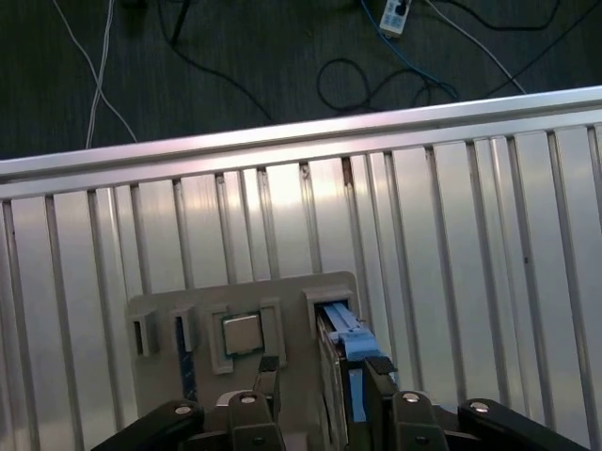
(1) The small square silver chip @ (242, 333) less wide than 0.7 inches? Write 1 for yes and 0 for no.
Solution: 0
